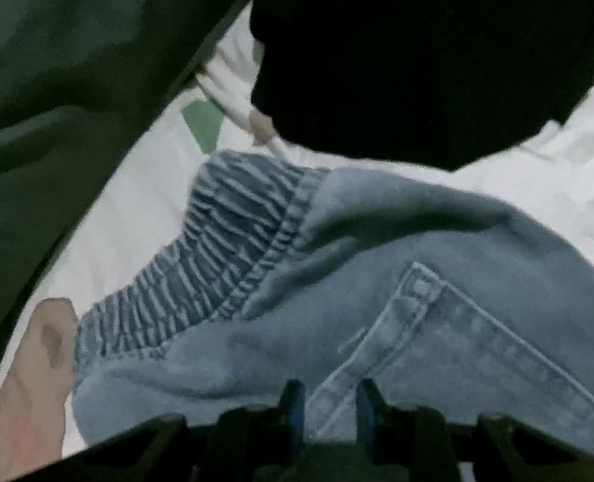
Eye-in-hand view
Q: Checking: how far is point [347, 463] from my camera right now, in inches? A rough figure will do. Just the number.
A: 5
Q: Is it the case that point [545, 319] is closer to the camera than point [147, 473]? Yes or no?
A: No
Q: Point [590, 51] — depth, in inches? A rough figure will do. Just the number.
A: 8
